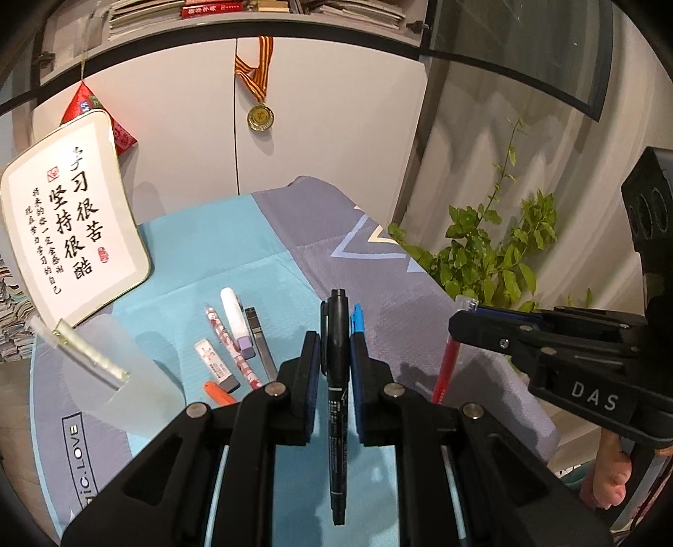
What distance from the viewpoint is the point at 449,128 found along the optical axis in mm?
675

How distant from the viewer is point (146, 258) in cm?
26.1

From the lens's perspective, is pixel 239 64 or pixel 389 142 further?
pixel 389 142

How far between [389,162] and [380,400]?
78.9cm

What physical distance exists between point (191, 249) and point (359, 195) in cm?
57.9

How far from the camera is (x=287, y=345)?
243mm

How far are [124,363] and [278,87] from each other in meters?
0.58

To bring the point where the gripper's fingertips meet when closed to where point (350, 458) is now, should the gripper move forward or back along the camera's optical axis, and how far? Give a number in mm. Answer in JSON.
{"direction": "forward", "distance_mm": 41}

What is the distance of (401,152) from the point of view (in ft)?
2.43

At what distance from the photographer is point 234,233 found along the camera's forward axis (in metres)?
0.35

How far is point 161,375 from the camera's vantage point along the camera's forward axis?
0.519ft

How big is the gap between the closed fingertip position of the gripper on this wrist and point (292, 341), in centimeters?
12.9

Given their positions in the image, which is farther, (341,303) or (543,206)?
(543,206)

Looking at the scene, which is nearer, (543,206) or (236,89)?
(236,89)

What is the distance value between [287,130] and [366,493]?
26.15 inches

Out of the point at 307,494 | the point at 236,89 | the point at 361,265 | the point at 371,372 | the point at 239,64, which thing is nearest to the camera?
the point at 371,372

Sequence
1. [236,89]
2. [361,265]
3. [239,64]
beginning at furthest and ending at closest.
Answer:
[236,89] → [239,64] → [361,265]

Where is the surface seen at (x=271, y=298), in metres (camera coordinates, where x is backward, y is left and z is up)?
(-0.281, 0.074, -0.027)

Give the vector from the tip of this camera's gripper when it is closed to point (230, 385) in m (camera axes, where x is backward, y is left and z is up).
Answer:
(-0.067, 0.094, -0.062)

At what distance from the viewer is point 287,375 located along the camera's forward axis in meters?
0.09

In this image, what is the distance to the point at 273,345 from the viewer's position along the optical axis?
24.2 cm

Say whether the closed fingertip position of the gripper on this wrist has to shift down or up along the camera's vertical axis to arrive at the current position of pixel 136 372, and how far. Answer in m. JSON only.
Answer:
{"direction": "down", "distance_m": 0.025}

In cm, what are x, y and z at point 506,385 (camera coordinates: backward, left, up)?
(-22.6, -19.0, -12.5)

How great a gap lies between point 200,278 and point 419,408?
0.29 metres

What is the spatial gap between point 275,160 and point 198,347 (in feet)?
1.68

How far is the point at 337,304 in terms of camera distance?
0.12m

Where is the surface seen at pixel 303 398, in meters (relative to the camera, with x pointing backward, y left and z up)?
(-0.077, 0.011, -0.040)
